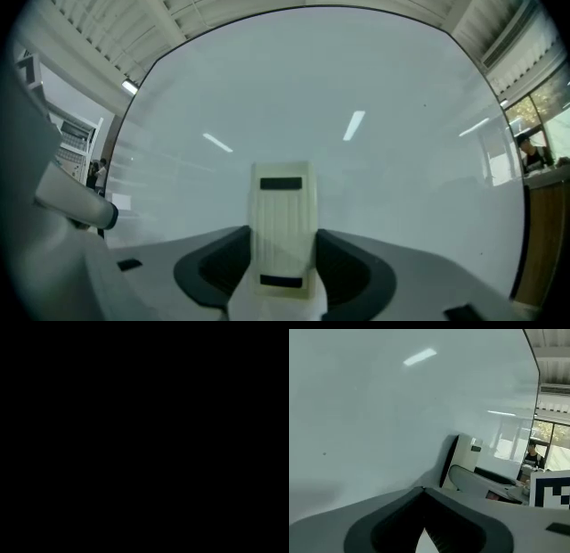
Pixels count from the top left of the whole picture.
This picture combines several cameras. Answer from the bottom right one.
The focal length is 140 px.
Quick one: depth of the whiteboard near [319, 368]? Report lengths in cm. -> Roughly 11.0cm from the viewpoint.
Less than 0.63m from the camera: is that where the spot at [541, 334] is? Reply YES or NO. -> NO.
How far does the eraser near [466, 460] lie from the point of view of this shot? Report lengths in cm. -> I'd say 24.1cm.
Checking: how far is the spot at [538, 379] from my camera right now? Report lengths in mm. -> 652mm from the camera.
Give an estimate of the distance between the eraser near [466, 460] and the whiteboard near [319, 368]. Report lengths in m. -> Around 0.248m.
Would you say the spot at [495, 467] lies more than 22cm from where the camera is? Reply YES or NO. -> YES.
